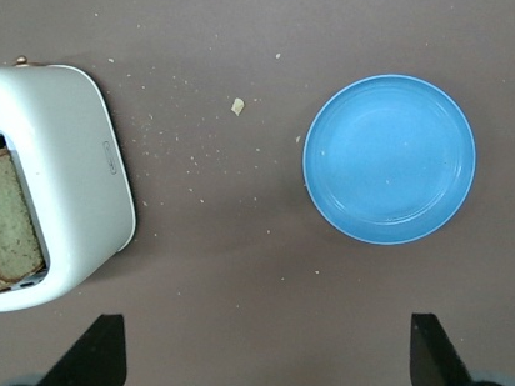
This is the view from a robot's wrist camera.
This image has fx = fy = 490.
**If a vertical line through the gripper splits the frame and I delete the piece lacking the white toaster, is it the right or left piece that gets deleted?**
right

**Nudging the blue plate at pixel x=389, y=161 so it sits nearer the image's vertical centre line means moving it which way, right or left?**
left

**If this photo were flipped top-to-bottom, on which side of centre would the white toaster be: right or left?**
left

